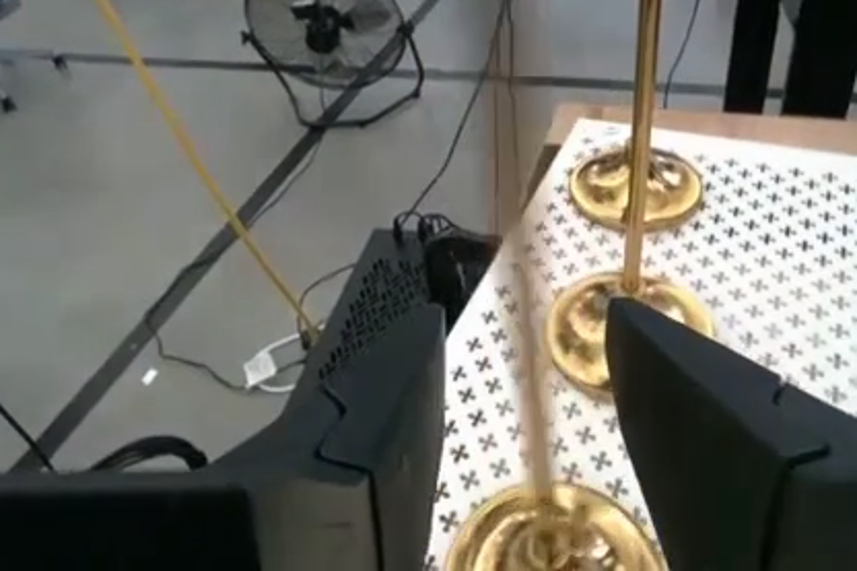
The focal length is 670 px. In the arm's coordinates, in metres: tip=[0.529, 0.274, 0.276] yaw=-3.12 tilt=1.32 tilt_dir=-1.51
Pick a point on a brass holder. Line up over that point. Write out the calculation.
Brass holder: at (565, 532)
Spot straight below the gripper: below the picture
Error right in the picture ≈ 0.005 m
Error up in the picture ≈ 0.029 m
Picture right, in the arm's axes = (cos(yaw), sin(yaw)) = (cos(-3.12), sin(-3.12)) = (-1.000, -0.022)
Picture up, in the arm's axes = (-sin(yaw), cos(yaw)) = (0.022, -1.000)
Move = error right × picture right + error up × picture up = 0.005 × (-1.000, -0.022) + 0.029 × (0.022, -1.000) = (-0.004, -0.029) m
New position = tip + move = (0.529, 0.274) + (-0.004, -0.029) = (0.525, 0.245) m
Distance to move = √((-0.004)² + (-0.029)²) = 0.029 m
Lined up before the move (within 0.02 m)? 0.029 ≥ 0.02, so no
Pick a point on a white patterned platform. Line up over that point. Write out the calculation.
White patterned platform: at (849, 258)
Spot straight below the gripper: below the picture
Error right in the picture ≈ 0.142 m
Error up in the picture ≈ 0.145 m
Picture right, in the arm's axes = (cos(yaw), sin(yaw)) = (cos(-3.12), sin(-3.12)) = (-1.000, -0.022)
Picture up, in the arm's axes = (-sin(yaw), cos(yaw)) = (0.022, -1.000)
Move = error right × picture right + error up × picture up = 0.142 × (-1.000, -0.022) + 0.145 × (0.022, -1.000) = (-0.139, -0.148) m
New position = tip + move = (0.529, 0.274) + (-0.139, -0.148) = (0.390, 0.126) m
Distance to move = √((-0.139)² + (-0.148)²) = 0.203 m
Lined up before the move (within 0.02 m)? 0.203 ≥ 0.02, so no
